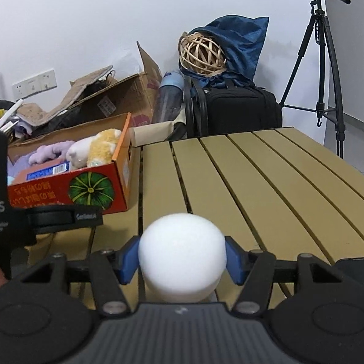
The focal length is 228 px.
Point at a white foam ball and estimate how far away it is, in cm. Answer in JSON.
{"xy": [181, 254], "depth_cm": 10.7}
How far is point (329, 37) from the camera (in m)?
0.560
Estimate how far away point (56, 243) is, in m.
0.242
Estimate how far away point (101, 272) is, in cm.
7.6
